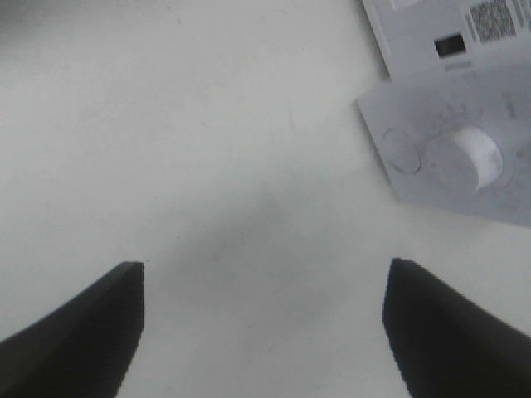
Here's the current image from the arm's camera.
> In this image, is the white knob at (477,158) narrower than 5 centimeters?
yes
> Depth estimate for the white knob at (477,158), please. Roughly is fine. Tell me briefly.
Roughly 21 centimeters from the viewpoint.
